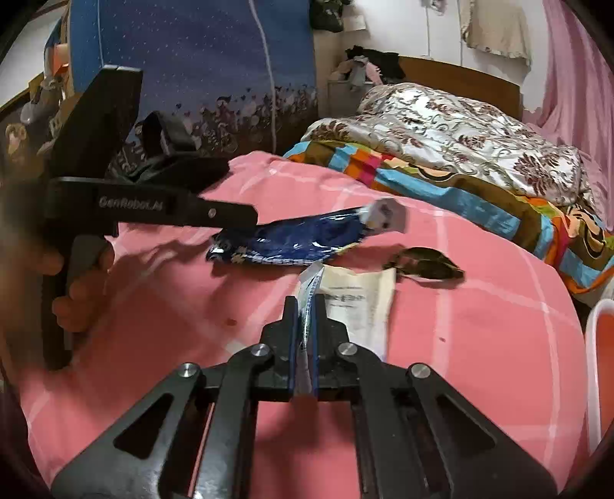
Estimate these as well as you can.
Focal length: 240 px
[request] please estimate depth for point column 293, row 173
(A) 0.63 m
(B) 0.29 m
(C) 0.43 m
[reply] (B) 0.29 m
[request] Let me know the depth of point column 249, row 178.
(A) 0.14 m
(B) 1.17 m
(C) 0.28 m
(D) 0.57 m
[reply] (C) 0.28 m
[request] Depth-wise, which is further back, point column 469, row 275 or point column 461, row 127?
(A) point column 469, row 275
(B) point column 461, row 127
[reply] (B) point column 461, row 127
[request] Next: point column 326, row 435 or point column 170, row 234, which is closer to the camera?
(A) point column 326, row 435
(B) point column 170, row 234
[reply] (A) point column 326, row 435
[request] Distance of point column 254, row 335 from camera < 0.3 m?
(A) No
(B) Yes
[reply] (B) Yes
